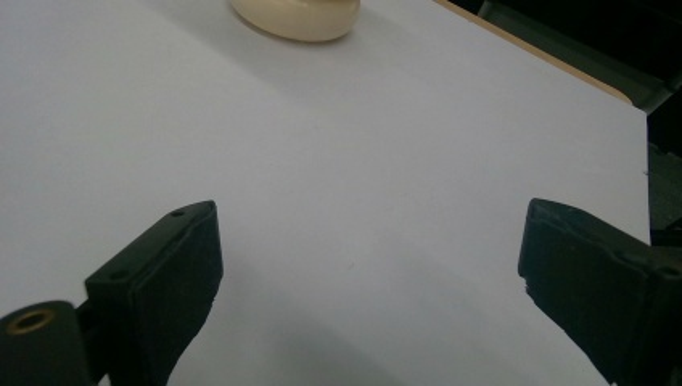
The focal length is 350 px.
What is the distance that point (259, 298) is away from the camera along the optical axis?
0.132m

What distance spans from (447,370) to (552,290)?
0.069 metres

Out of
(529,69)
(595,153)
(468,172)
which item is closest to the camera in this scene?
(468,172)

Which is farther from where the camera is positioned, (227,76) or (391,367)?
(227,76)

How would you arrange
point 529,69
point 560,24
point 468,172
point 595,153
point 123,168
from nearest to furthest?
point 123,168
point 468,172
point 595,153
point 529,69
point 560,24

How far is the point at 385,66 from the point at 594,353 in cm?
24.1

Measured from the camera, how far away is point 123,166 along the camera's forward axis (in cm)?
15.4

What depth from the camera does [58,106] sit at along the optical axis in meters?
0.166

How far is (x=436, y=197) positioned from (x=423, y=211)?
0.60 inches

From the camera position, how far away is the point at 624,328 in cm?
6.3

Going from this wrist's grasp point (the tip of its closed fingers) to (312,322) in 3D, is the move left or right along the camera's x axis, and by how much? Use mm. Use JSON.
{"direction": "left", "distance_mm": 19}

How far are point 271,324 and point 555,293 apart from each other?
9.2 cm

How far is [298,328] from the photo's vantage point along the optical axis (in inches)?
5.05

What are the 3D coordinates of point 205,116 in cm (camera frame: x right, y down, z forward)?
(-7.2, -4.1, 18.7)

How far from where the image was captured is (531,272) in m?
0.088

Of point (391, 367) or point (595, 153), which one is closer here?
point (391, 367)

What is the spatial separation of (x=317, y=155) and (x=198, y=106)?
0.070 m

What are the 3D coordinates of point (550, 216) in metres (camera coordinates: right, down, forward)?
(0.050, 0.006, 0.082)

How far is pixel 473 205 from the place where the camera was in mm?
195

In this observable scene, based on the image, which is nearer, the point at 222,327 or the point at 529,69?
the point at 222,327

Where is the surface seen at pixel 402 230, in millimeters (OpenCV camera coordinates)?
(31, 19, 171)

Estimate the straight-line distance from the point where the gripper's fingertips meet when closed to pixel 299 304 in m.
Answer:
0.049

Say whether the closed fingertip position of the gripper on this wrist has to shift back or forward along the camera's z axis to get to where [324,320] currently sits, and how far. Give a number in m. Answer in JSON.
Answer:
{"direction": "forward", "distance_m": 0.020}

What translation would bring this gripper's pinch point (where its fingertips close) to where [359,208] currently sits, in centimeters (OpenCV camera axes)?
(0.1, 0.1, 6.1)

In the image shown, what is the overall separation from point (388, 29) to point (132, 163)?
252mm

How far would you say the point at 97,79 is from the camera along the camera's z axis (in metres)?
0.184

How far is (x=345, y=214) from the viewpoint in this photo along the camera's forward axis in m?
0.168
